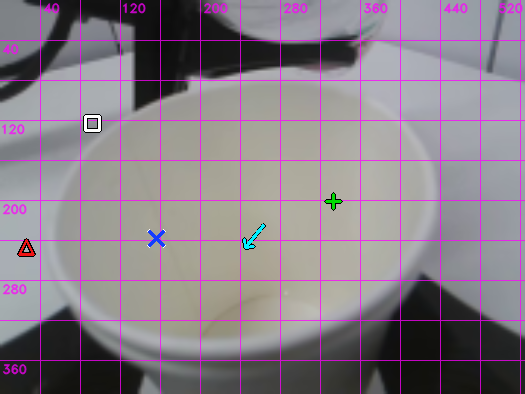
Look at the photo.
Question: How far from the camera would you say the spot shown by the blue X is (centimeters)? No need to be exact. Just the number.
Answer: 11

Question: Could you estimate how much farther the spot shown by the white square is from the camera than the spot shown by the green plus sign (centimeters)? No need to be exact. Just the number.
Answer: 35

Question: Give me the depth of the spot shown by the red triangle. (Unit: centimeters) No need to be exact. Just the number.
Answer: 28

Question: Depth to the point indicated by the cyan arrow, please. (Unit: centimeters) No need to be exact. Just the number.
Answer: 14

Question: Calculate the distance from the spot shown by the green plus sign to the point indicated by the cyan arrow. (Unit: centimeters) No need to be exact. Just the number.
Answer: 4

